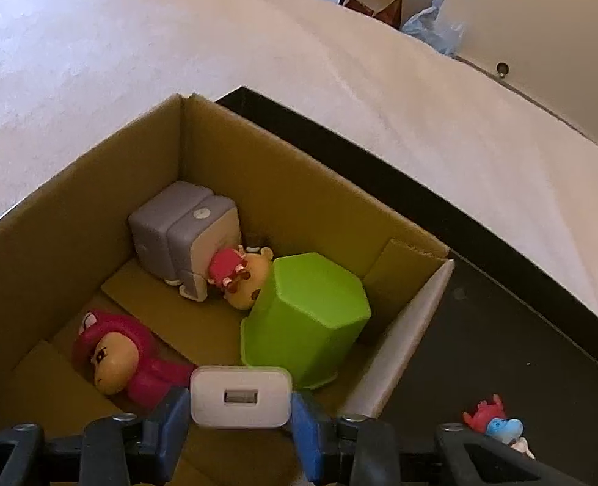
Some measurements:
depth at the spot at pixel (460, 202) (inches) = 14.4
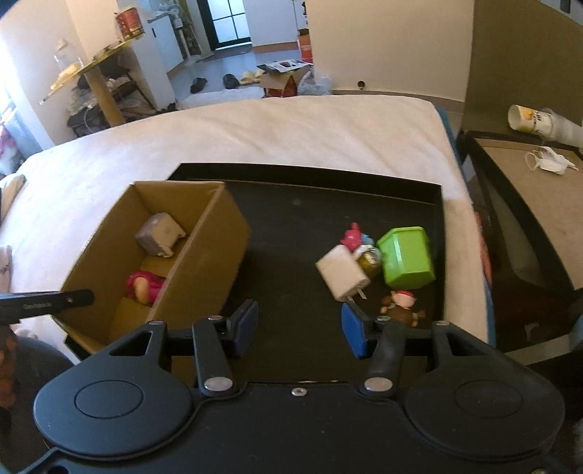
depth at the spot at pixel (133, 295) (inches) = 11.1
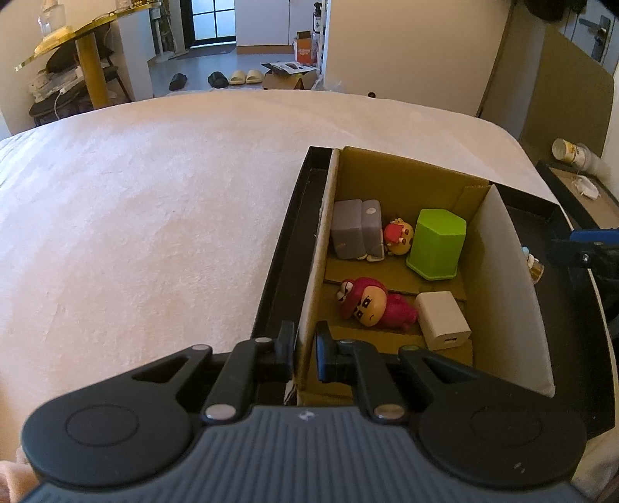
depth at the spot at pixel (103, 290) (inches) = 9.7
